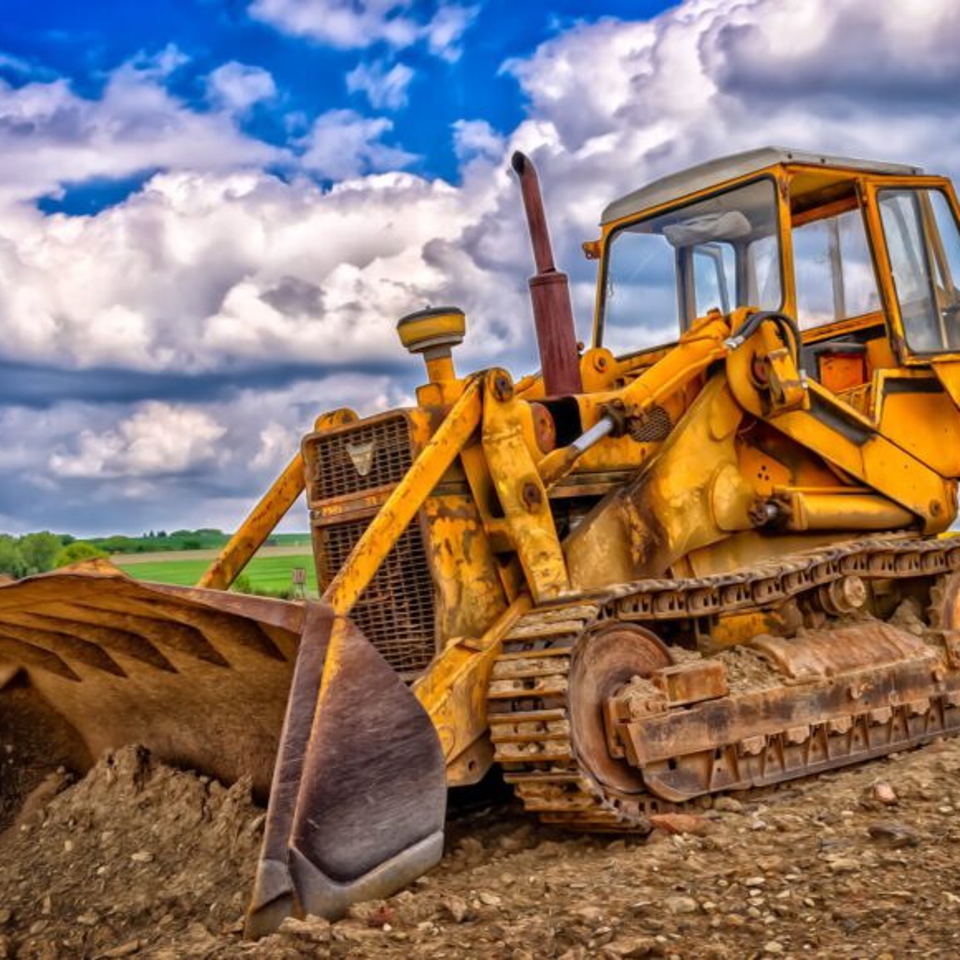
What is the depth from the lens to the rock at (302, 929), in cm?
453.9
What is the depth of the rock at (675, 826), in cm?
577.3
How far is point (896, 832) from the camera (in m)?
5.445
